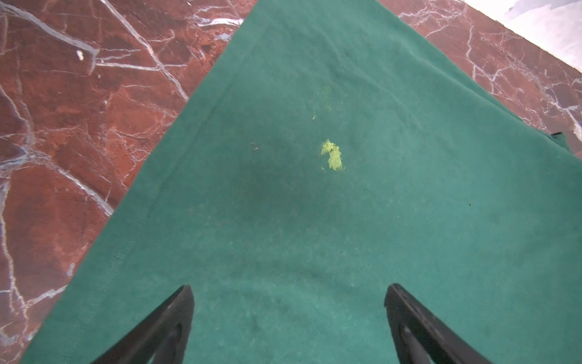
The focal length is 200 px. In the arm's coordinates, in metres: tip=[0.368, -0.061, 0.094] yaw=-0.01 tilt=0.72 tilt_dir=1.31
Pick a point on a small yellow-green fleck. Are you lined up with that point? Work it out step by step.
Small yellow-green fleck: at (332, 156)
Where the gripper would land if lowered straight down: (267, 268)
Error right in the picture ≈ 0.063 m
Error up in the picture ≈ 0.096 m
Picture right, in the arm's axes = (cos(yaw), sin(yaw)) = (cos(-0.01), sin(-0.01)) = (1.000, -0.010)
Picture up, in the arm's axes = (-sin(yaw), cos(yaw)) = (0.010, 1.000)
Move = error right × picture right + error up × picture up = 0.063 × (1.000, -0.010) + 0.096 × (0.010, 1.000) = (0.064, 0.095) m
Goal = tip + move = (0.368, -0.061) + (0.064, 0.095) = (0.432, 0.034) m
Distance to move = √(0.064² + 0.095²) = 0.115 m
Lined up (within 0.02 m)? 0.115 ≥ 0.02, so no
